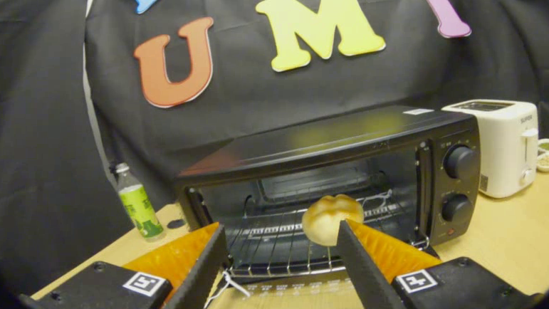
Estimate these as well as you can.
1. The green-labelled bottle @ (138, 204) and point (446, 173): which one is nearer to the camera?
That's point (446, 173).
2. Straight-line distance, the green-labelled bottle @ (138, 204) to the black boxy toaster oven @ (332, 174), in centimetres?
The distance is about 40.0 cm.
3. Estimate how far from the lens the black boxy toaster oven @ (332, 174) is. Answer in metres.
Approximately 0.418 m.
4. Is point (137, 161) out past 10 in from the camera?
yep
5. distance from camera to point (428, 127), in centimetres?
Somewhere near 17.1 cm.
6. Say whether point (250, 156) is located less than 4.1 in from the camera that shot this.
nope
